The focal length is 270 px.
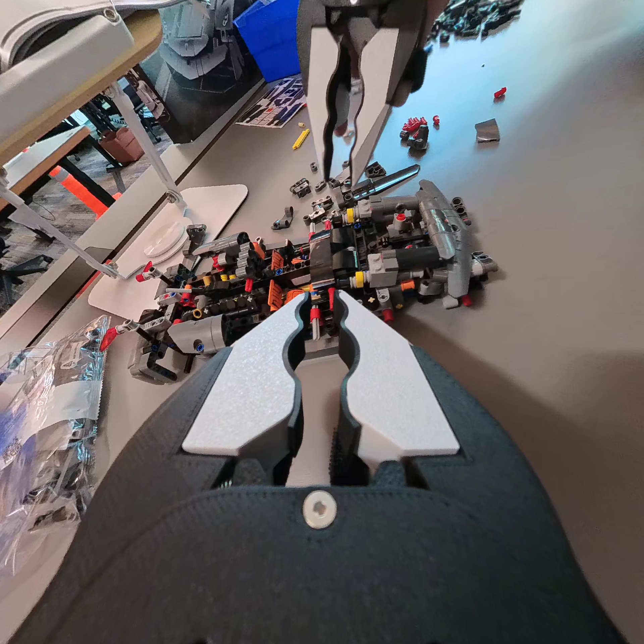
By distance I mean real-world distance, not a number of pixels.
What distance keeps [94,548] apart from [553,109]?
0.39m

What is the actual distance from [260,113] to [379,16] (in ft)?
1.29

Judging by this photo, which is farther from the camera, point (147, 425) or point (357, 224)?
point (357, 224)

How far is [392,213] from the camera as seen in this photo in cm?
19.9

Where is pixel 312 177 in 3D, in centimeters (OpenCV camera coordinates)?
(-1.2, -17.5, 32.7)

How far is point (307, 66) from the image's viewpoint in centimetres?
21.8

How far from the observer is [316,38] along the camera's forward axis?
207 mm

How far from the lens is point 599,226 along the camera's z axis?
6.84 inches

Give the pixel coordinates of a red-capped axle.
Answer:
(315, 320)

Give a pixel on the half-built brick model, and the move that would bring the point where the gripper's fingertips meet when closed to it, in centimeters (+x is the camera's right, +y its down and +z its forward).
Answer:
[348, 251], offset (1.8, -3.3, 3.2)

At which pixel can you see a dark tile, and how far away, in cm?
[487, 130], 24.9 cm

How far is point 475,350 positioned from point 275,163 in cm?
36.1

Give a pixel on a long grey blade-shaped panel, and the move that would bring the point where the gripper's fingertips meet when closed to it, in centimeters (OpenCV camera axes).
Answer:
(386, 179), offset (6.4, -12.6, 11.7)

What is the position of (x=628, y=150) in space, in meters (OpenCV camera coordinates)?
(0.220, -0.124, 0.195)

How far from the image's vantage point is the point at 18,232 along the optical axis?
12.260 feet

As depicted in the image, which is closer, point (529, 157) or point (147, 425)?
point (147, 425)

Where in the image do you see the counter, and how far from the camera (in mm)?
[543, 244], 181 mm

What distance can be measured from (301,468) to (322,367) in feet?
0.21

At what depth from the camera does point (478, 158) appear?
0.798ft

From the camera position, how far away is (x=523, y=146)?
0.761 feet

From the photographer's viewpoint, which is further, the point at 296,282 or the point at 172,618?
the point at 296,282

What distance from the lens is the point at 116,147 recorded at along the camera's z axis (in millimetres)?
3385
